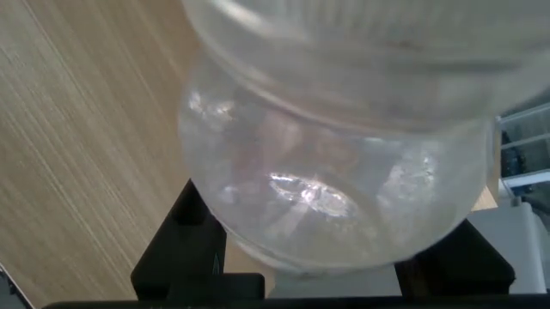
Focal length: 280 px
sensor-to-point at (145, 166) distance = 0.35 m
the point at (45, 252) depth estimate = 0.26 m
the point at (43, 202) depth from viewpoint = 0.27 m
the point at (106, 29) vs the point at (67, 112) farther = The point at (106, 29)
